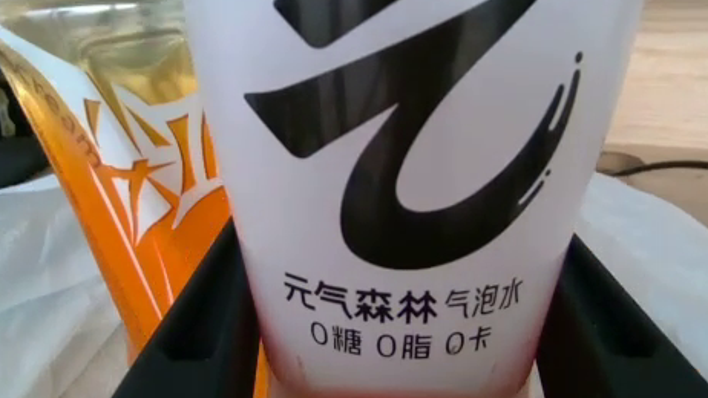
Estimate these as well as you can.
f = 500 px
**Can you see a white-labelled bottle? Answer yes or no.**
yes

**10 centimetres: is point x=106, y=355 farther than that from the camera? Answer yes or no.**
yes

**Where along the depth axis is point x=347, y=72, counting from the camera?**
approx. 5.7 centimetres

